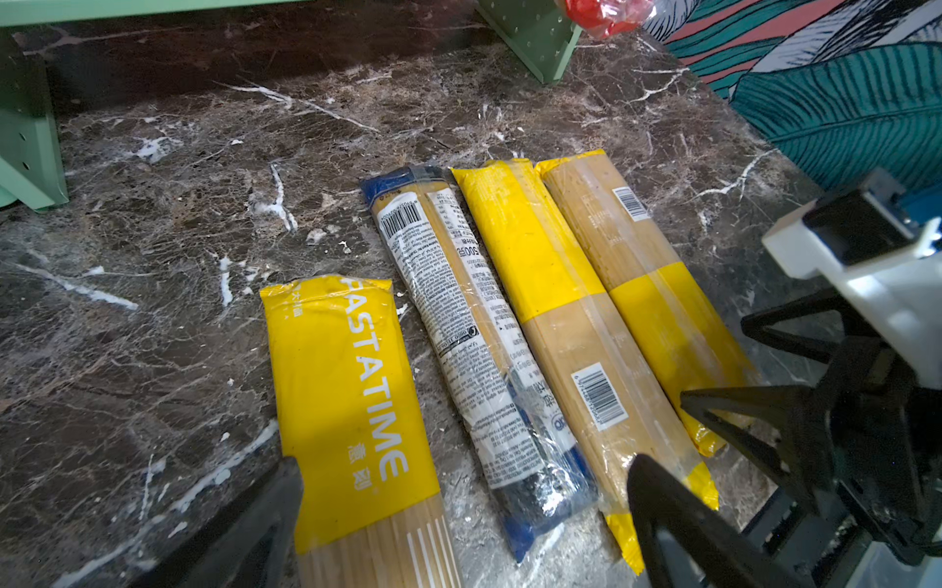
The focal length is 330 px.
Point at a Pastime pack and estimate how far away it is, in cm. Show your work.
Pixel: (346, 386)
Endpoints: (282, 448), (424, 426)
Size in pixels = √((424 − 282)² + (448 − 426)²) = 144 px
Actual size ≈ 8.1 cm
Depth = focal length × actual size / size in pixels = 330 × 8.1 / 144 = 18.6 cm
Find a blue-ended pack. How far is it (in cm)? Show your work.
Pixel: (459, 325)
Endpoints: (407, 166), (557, 525)
Size in pixels = √((557 − 407)² + (525 − 166)²) = 389 px
Actual size ≈ 26.5 cm
Depth = focal length × actual size / size in pixels = 330 × 26.5 / 389 = 22.5 cm
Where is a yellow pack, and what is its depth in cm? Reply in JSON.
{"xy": [551, 284], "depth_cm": 26.6}
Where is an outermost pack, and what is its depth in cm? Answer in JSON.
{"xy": [657, 295], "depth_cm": 28.1}
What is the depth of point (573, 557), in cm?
20.9
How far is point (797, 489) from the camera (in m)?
0.18
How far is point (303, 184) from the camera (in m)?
0.30
